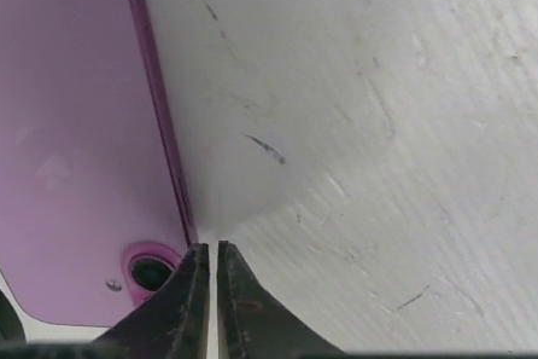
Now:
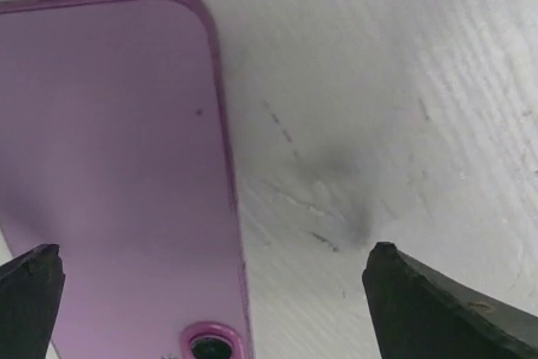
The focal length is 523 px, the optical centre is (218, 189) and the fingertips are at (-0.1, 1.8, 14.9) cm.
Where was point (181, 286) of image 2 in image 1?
[113, 199]
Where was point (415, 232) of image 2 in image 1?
[371, 139]
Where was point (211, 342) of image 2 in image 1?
[151, 264]
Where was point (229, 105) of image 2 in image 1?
out of view
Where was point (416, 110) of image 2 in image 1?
out of view
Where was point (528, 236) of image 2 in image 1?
[511, 146]
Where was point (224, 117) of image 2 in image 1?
out of view
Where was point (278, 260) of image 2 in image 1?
[219, 171]
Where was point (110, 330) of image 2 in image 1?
[50, 251]
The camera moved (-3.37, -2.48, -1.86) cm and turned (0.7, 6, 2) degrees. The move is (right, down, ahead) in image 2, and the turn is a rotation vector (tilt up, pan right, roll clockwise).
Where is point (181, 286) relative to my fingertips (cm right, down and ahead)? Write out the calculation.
In image 1: (113, 199)
Lens distortion: small
With the camera's turn undone = (113, 199) rotated by (-0.7, -6, -2) degrees = (55, 210)
Disparity in x = 55 - 181 = -126 px
Pixels from centre = 55 - 218 = -163 px
Depth = (focal length × move right - pixels from centre × move ahead) / disparity = (523 × (-3.37) - (-163) × (-1.86)) / (-126) = (-1762.51 - 303.18) / (-126) = -2065.69 / (-126) = 16.4 cm
Right of the camera = (x - centre x) × depth / focal length = (181 - 218) × 16.4 / 523 = -1.2 cm
Down from the camera = (y - centre y) × depth / focal length = (286 - 189) × 16.4 / 523 = 3.0 cm
From the fingertips = (right, down, depth) - fingertips = (-1.2, 3.0, 16.4) - (-0.1, 1.8, 14.9) = (-1.1, 1.2, 1.5) cm
Between the fingers? no
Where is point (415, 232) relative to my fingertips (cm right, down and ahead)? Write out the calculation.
In image 1: (371, 139)
Lens distortion: small
With the camera's turn undone = (371, 139) rotated by (-0.7, -6, -2) degrees = (311, 142)
Disparity in x = 311 - 415 = -104 px
Pixels from centre = 311 - 218 = 93 px
Depth = (focal length × move right - pixels from centre × move ahead) / disparity = (523 × (-3.37) - 93 × (-1.86)) / (-104) = (-1762.51 - (-172.98)) / (-104) = -1589.53 / (-104) = 15.3 cm
Right of the camera = (x - centre x) × depth / focal length = (415 - 218) × 15.3 / 523 = 5.8 cm
Down from the camera = (y - centre y) × depth / focal length = (232 - 189) × 15.3 / 523 = 1.3 cm
From the fingertips = (right, down, depth) - fingertips = (5.8, 1.3, 15.3) - (-0.1, 1.8, 14.9) = (5.9, -0.5, 0.4) cm
Between the fingers? no
